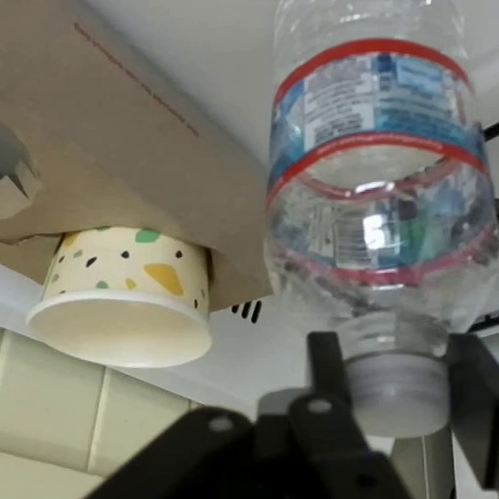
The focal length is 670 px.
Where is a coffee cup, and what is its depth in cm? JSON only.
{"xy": [131, 270], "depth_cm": 30.3}
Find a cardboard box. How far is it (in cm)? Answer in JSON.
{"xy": [61, 151], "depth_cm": 26.7}
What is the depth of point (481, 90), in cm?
33.1
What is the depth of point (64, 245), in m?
0.325
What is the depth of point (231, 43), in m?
0.307
